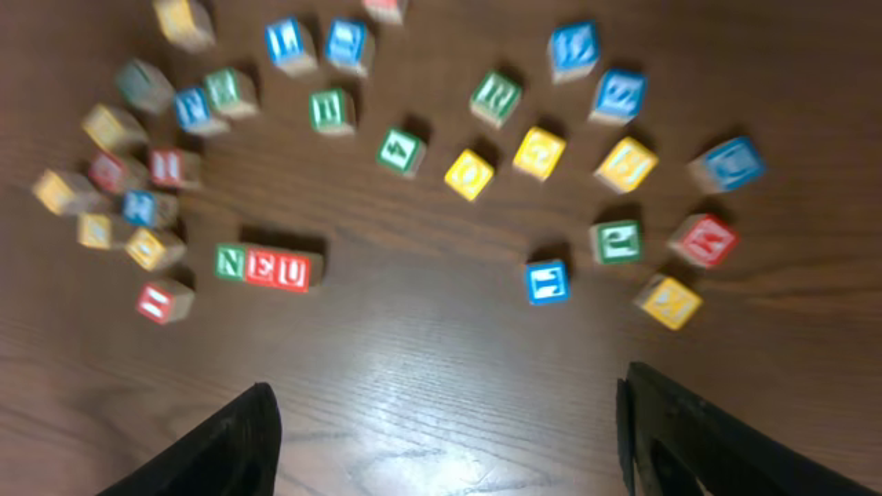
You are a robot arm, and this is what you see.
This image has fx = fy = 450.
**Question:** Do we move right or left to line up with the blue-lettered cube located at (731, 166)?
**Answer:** right

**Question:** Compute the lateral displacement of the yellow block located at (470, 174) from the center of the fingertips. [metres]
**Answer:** 0.025 metres right

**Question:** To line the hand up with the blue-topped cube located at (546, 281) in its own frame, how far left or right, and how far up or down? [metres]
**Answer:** 0.085 metres right, 0.101 metres down

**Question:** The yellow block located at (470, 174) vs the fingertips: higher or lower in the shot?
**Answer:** higher

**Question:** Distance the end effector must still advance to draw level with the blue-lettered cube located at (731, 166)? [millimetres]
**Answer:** approx. 249 millimetres

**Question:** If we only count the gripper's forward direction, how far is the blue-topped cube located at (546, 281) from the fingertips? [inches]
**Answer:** approx. 9.4 inches

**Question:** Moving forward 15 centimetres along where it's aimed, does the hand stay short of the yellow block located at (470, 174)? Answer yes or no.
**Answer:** yes

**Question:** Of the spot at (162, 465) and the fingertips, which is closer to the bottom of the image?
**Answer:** the spot at (162, 465)

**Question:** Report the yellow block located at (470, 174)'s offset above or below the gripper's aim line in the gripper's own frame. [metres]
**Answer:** 0.026 metres down

